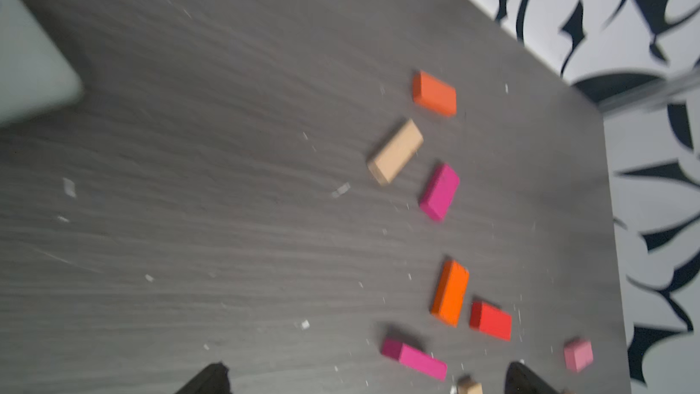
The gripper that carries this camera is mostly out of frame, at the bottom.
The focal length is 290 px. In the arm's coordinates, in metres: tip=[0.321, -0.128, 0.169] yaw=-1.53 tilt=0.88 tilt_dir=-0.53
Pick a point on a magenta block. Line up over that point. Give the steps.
Magenta block: pixel (398, 350)
Spot straight below the gripper: (252, 332)
Gap right in the picture ≈ 0.127 m
Gap up in the picture ≈ -0.022 m
Picture right, in the arm's axes = (cos(yaw), sin(yaw)) = (cos(-1.53), sin(-1.53)) = (0.041, -0.999)
Picture up, in the arm's axes = (-sin(yaw), cos(yaw)) = (0.999, 0.041)
Move = gap right · picture right + gap up · picture up = 0.127 · (0.041, -0.999) + (-0.022) · (0.999, 0.041) = (-0.017, -0.128) m
New position = tip + move = (0.321, -0.128) + (-0.017, -0.128) = (0.304, -0.256) m
Distance to move = √((-0.017)² + (-0.128)²) = 0.129 m
Lined up to begin with (within 0.02 m)? 0.129 ≥ 0.02, so no
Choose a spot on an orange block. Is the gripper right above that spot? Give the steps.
Orange block: pixel (435, 95)
Spot straight below the gripper: (252, 332)
Gap right in the picture ≈ 0.188 m
Gap up in the picture ≈ 0.244 m
Picture right, in the arm's axes = (cos(yaw), sin(yaw)) = (cos(-1.53), sin(-1.53)) = (0.041, -0.999)
Picture up, in the arm's axes = (-sin(yaw), cos(yaw)) = (0.999, 0.041)
Move = gap right · picture right + gap up · picture up = 0.188 · (0.041, -0.999) + 0.244 · (0.999, 0.041) = (0.251, -0.178) m
New position = tip + move = (0.321, -0.128) + (0.251, -0.178) = (0.572, -0.306) m
Distance to move = √(0.251² + (-0.178)²) = 0.308 m
Lined up (within 0.02 m)? 0.308 ≥ 0.02, so no
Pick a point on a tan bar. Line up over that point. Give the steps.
Tan bar: pixel (387, 163)
Spot straight below the gripper: (252, 332)
Gap right in the picture ≈ 0.114 m
Gap up in the picture ≈ 0.145 m
Picture right, in the arm's axes = (cos(yaw), sin(yaw)) = (cos(-1.53), sin(-1.53)) = (0.041, -0.999)
Picture up, in the arm's axes = (-sin(yaw), cos(yaw)) = (0.999, 0.041)
Move = gap right · picture right + gap up · picture up = 0.114 · (0.041, -0.999) + 0.145 · (0.999, 0.041) = (0.150, -0.108) m
New position = tip + move = (0.321, -0.128) + (0.150, -0.108) = (0.471, -0.236) m
Distance to move = √(0.150² + (-0.108)²) = 0.185 m
Lined up to begin with (within 0.02 m)? 0.185 ≥ 0.02, so no
